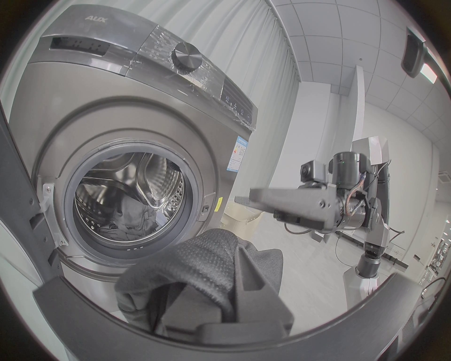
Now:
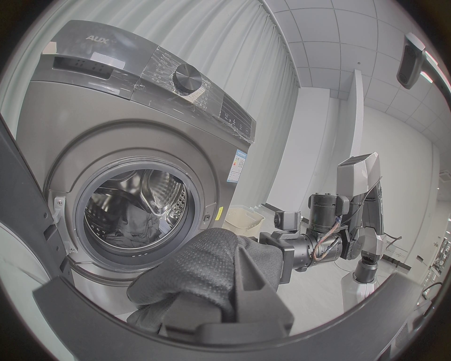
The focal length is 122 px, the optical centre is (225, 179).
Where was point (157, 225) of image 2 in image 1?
[153, 218]
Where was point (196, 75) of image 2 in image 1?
[195, 53]
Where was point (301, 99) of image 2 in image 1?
[301, 94]
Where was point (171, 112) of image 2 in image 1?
[168, 91]
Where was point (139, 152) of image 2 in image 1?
[133, 133]
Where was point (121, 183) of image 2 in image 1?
[116, 173]
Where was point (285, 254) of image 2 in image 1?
moved
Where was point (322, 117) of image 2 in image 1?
[323, 112]
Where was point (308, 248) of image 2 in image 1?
moved
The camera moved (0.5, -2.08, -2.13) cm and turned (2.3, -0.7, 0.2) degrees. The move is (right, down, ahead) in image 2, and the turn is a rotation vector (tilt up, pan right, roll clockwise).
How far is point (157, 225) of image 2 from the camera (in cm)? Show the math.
Match in image 1: (153, 218)
Lens distortion: too large to triangulate
Depth: about 48.4 cm
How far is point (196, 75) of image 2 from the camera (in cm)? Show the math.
Match in image 1: (195, 53)
Lens distortion: too large to triangulate
Depth: about 19.5 cm
